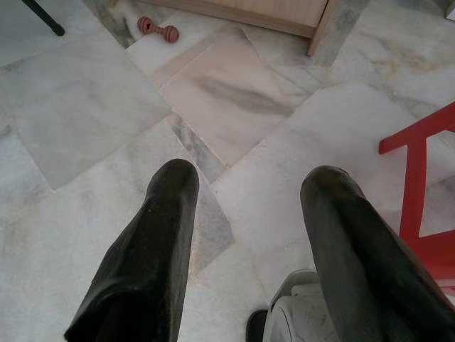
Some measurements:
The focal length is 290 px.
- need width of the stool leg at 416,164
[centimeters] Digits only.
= 3.7
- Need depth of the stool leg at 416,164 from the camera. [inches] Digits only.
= 20.9
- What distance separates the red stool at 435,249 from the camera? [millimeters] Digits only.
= 418
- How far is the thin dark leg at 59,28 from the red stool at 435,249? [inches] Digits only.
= 38.0
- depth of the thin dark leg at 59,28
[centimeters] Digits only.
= 76.3
